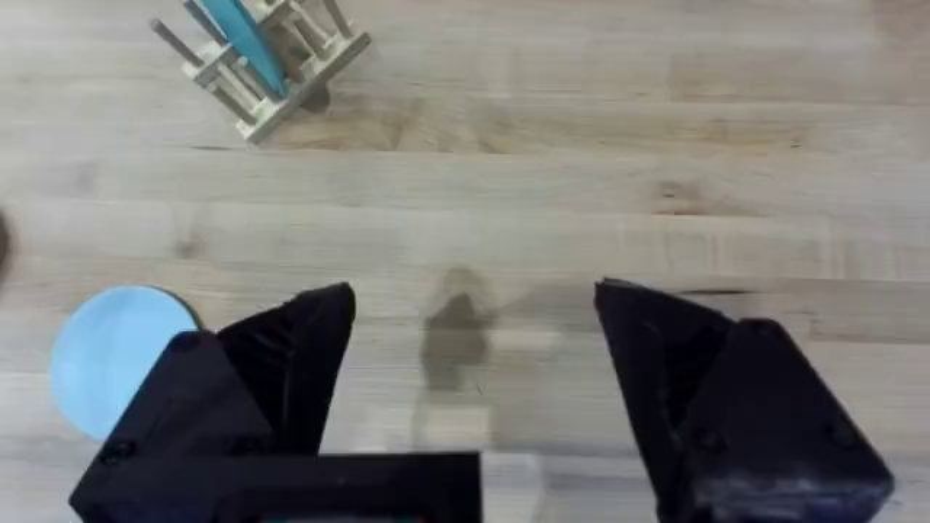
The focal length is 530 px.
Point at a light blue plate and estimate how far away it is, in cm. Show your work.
Location: (124, 324)
Endpoints: (61, 409), (159, 290)
Size in the image = sqrt((159 - 61)^2 + (409 - 290)^2) = 154 px
True size: about 11.2 cm
Depth = focal length * true size / size in the image = 530 * 11.2 / 154 = 38.5 cm
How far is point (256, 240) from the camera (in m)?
0.415
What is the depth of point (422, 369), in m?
0.396
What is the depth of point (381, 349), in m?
0.399
